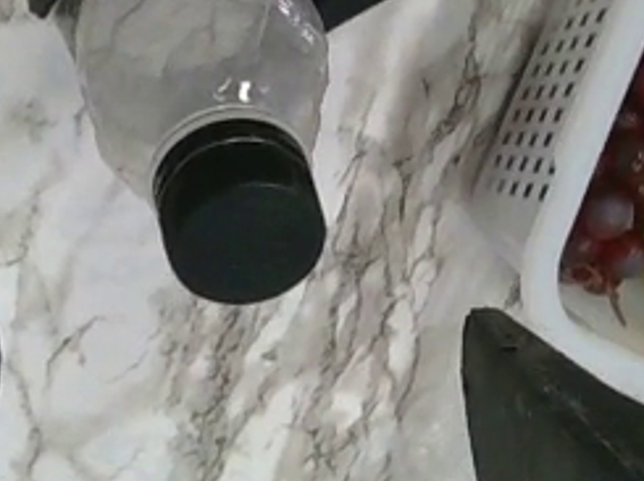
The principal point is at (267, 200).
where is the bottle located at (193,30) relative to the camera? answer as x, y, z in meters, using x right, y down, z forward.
(-0.015, -0.034, 0.206)
